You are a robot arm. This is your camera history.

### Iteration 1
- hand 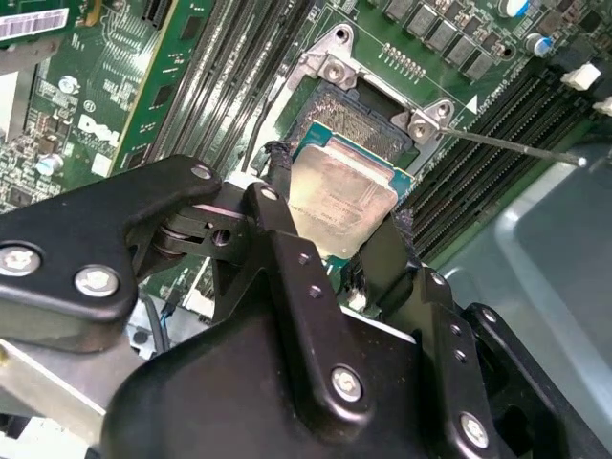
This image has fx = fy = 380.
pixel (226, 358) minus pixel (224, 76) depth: -10.1 centimeters
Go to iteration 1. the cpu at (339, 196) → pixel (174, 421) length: 10.6 centimeters

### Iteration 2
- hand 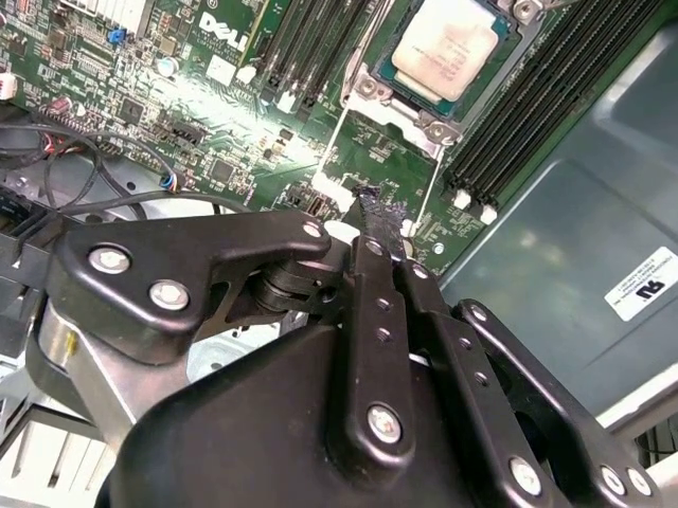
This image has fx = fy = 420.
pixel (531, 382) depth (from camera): 10.2 centimeters
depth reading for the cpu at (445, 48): 21.0 centimeters
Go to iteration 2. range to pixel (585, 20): 20.9 centimeters

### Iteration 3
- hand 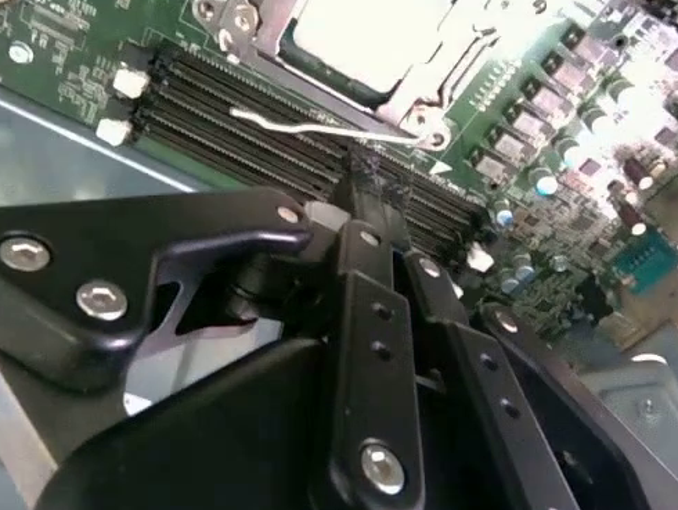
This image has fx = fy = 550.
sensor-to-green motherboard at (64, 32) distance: 18.4 centimeters
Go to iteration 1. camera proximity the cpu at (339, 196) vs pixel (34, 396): pixel (34, 396)

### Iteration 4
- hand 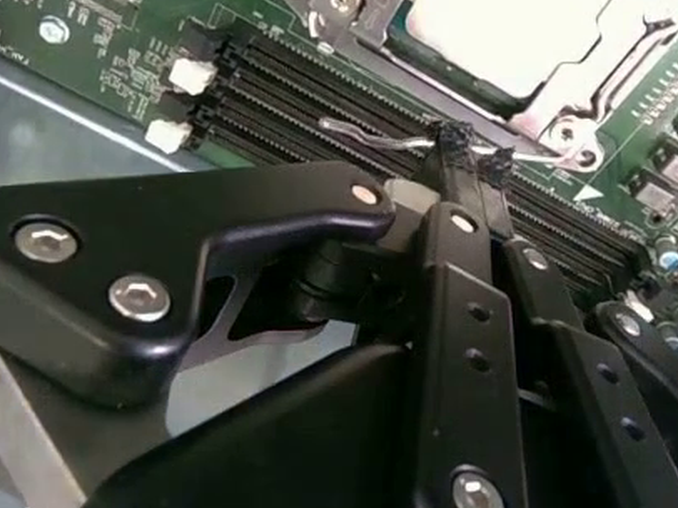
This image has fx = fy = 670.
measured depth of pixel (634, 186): 18.5 centimeters
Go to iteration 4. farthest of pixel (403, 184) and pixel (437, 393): pixel (403, 184)
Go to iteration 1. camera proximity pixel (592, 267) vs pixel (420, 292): pixel (420, 292)
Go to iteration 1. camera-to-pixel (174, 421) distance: 5.1 centimeters
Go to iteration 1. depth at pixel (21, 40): 11.5 centimeters
